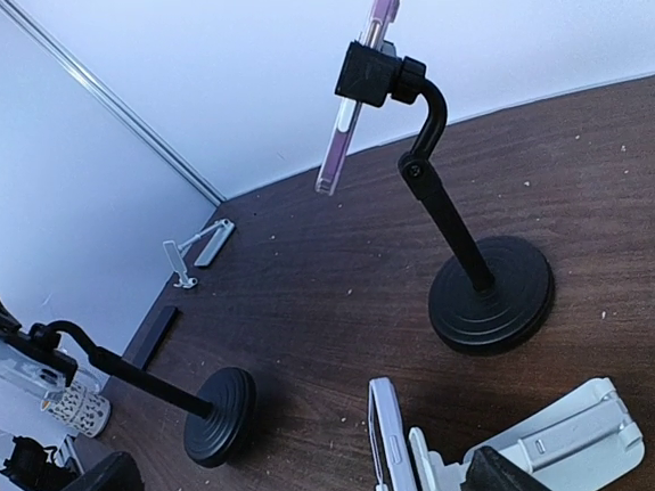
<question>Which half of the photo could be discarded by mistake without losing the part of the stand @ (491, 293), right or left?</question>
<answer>left</answer>
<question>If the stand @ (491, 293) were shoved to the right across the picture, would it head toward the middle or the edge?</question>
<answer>the edge</answer>
